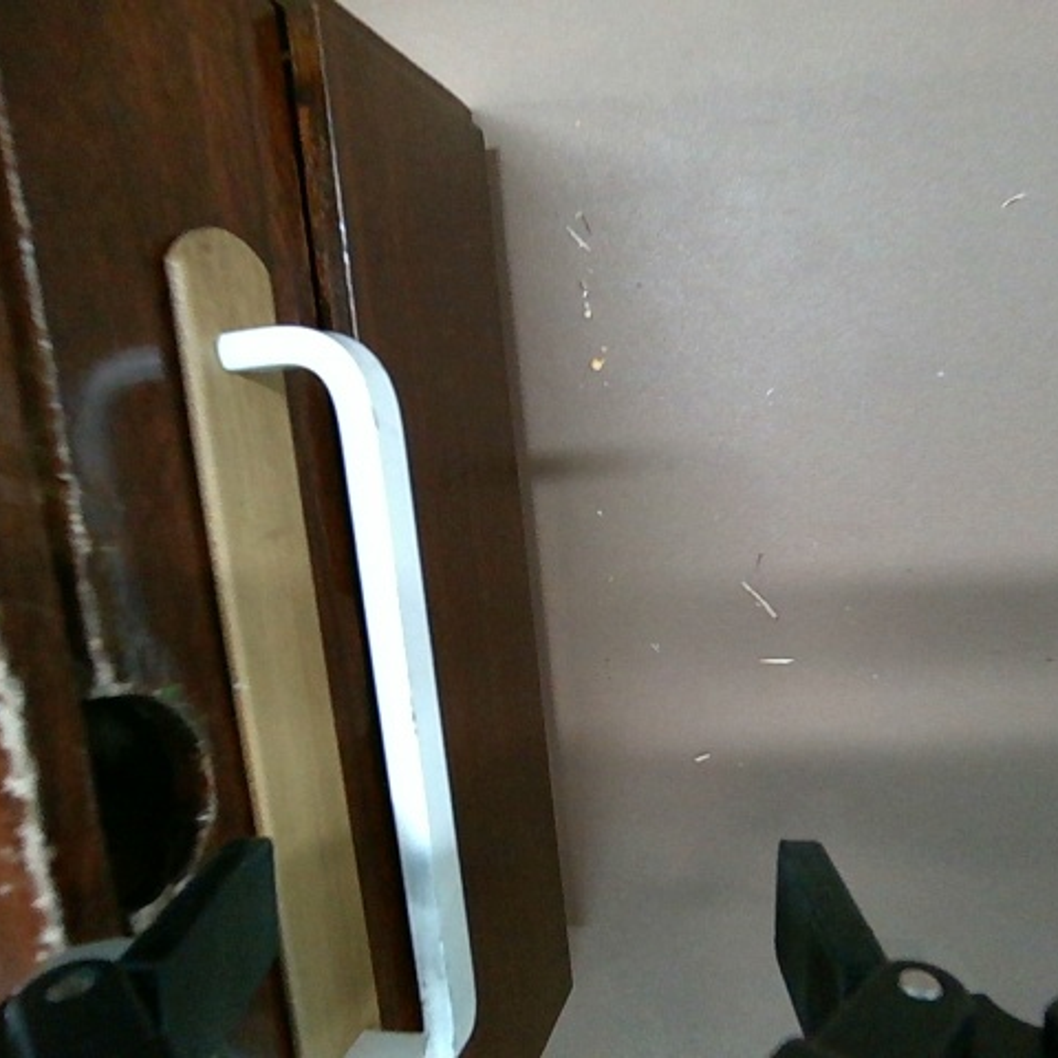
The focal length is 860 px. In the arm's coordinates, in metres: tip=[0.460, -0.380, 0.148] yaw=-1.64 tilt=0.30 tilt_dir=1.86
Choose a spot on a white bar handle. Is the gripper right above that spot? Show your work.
White bar handle: pixel (389, 664)
Where the gripper would land: (674, 627)
Error right in the image ≈ -0.030 m
Error up in the image ≈ 0.036 m, ignoring height (the point only appears below the landing spot because of the viewpoint)
Image right, in the arm's axes = (cos(yaw), sin(yaw)) = (cos(-1.64), sin(-1.64)) = (-0.069, -0.998)
Image up, in the arm's axes = (-sin(yaw), cos(yaw)) = (0.998, -0.069)
Move = error right × image right + error up × image up = -0.030 × (-0.069, -0.998) + 0.036 × (0.998, -0.069) = (0.038, 0.027) m
Goal = tip + move = (0.460, -0.380) + (0.038, 0.027) = (0.498, -0.353) m
Length of the move = √(0.038² + 0.027²) = 0.047 m
Lined up (within 0.02 m)? 0.047 ≥ 0.02, so no
